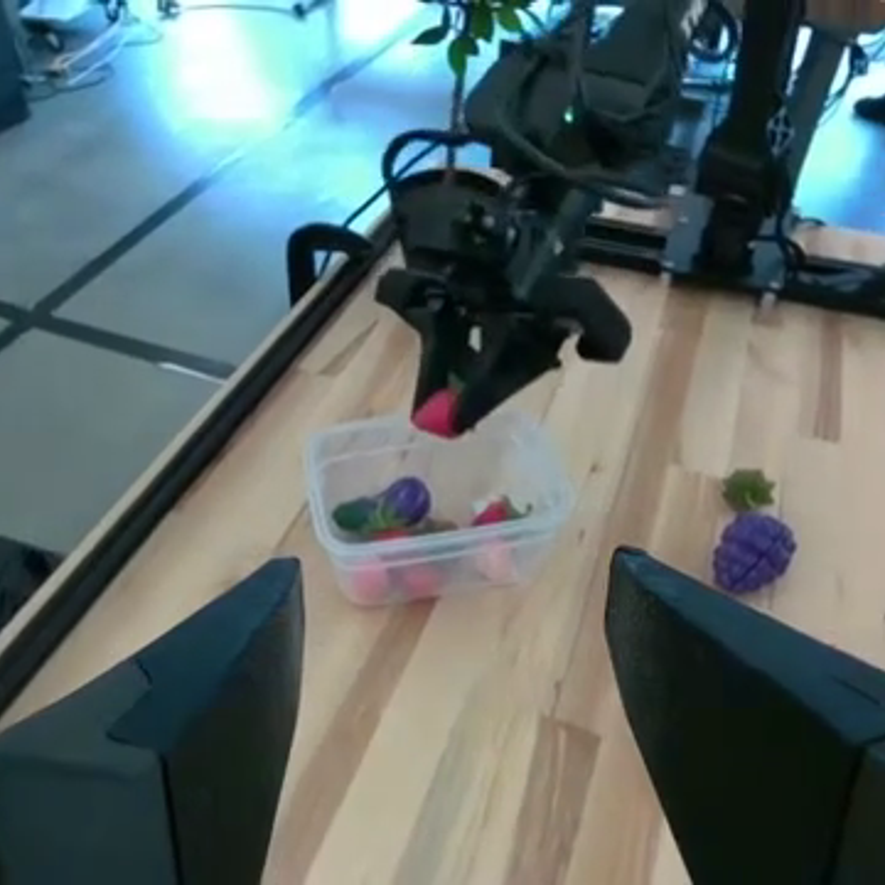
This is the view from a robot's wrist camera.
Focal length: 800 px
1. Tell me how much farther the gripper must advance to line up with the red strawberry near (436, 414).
39.7 centimeters
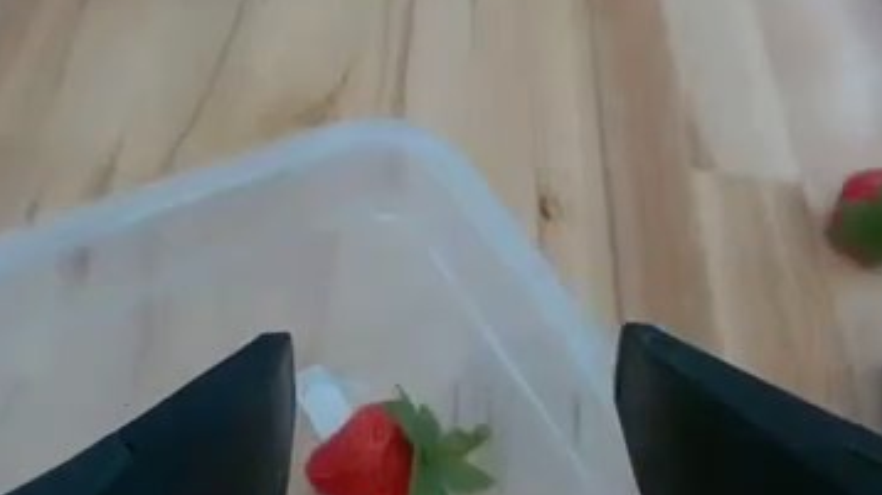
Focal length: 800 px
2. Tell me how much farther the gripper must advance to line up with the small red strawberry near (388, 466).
6.9 centimeters
